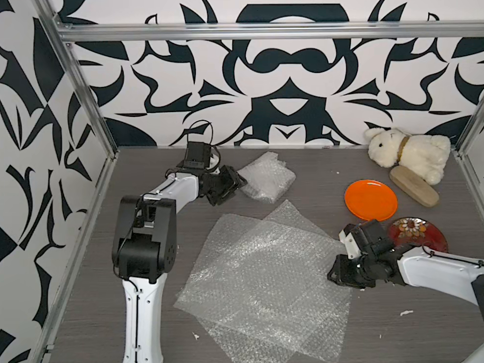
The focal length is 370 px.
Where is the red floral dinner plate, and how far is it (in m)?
(407, 230), 1.030 m
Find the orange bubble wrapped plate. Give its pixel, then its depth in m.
(371, 200), 1.088 m
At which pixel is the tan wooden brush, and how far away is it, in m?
(415, 187), 1.092 m
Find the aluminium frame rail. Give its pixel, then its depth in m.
(361, 26), 0.963 m
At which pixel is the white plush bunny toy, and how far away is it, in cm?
(425, 155), 109.3 cm
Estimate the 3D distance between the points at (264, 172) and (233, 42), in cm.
37.5
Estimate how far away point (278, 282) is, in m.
0.927
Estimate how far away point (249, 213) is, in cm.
105.5
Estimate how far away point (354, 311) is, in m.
0.890
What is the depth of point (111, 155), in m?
1.255
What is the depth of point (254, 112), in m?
1.166
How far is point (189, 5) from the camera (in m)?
0.908
